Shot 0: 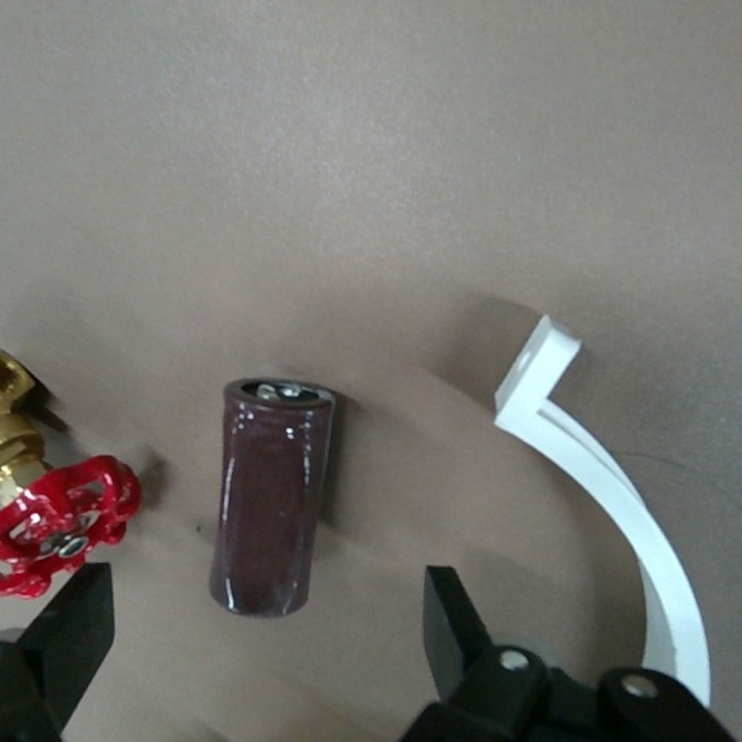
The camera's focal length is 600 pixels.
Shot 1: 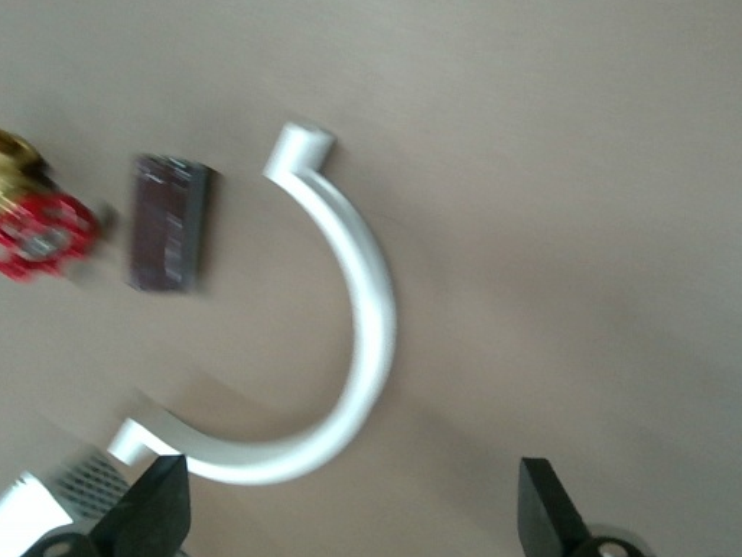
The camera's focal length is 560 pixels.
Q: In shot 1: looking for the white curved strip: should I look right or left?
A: Left
